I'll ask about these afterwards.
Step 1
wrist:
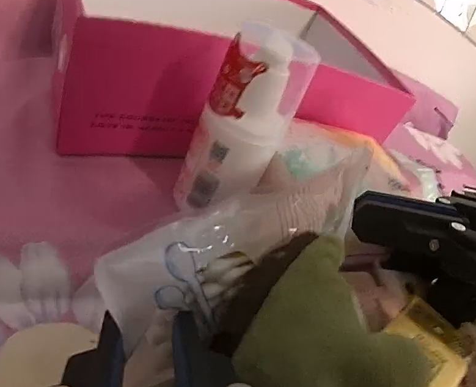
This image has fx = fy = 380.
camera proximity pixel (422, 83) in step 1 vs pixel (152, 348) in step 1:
Pixel (152, 348) in step 1.
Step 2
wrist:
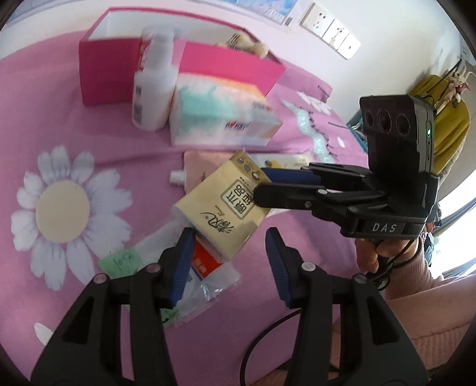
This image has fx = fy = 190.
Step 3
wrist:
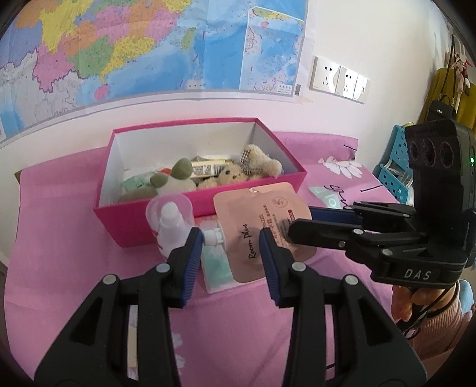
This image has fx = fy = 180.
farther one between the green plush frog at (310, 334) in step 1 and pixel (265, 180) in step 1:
Pixel (265, 180) in step 1.
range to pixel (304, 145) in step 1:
22.4 cm.
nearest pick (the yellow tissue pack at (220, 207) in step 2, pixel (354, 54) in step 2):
The yellow tissue pack at (220, 207) in step 2.
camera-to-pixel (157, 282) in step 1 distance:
11.3 cm.
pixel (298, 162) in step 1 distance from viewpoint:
21.0 cm.
